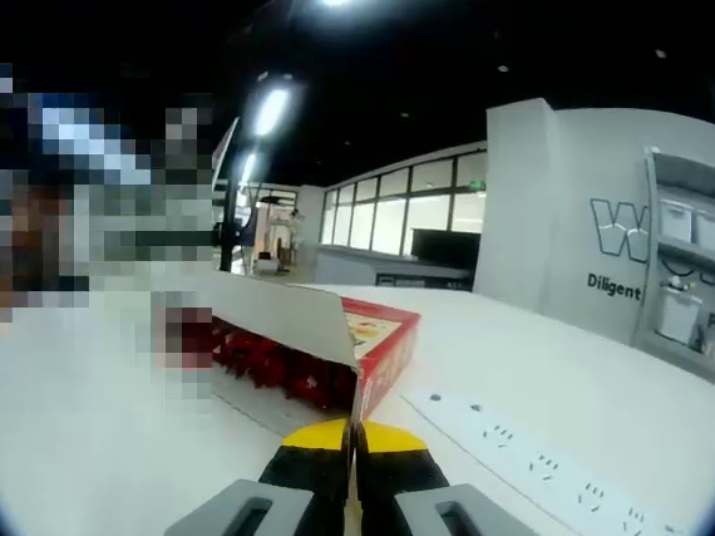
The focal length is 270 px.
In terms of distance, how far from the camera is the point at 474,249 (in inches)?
104.04

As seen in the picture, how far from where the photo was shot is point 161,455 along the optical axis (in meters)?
0.08

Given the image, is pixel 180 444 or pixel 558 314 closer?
pixel 180 444

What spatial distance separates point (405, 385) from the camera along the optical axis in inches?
7.81

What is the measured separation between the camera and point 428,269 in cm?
220.6

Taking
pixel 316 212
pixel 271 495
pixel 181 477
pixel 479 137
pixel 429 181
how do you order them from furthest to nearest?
pixel 316 212 > pixel 429 181 > pixel 479 137 > pixel 181 477 > pixel 271 495

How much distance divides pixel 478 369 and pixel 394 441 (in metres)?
0.19

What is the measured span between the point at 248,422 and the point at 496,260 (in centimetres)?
249.3

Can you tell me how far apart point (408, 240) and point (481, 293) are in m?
1.98

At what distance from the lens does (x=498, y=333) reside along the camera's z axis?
37.4cm

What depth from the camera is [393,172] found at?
4.53m

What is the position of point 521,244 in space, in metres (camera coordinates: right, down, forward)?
(1.437, -0.241, 2.008)

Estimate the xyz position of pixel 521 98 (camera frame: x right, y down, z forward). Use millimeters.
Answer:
(1667, -1799, 1918)

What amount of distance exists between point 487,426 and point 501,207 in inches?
98.47

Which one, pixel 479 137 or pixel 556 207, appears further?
pixel 479 137

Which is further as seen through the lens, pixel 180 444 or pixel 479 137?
pixel 479 137

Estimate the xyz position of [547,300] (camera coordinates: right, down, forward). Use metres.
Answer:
(1.578, 0.231, 1.773)

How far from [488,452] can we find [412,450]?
8.5 cm

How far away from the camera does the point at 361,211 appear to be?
5069 millimetres

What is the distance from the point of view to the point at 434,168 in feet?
12.26

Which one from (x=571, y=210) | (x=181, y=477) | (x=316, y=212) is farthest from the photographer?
(x=316, y=212)

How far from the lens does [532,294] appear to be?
1888mm

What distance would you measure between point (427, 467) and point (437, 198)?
3945mm
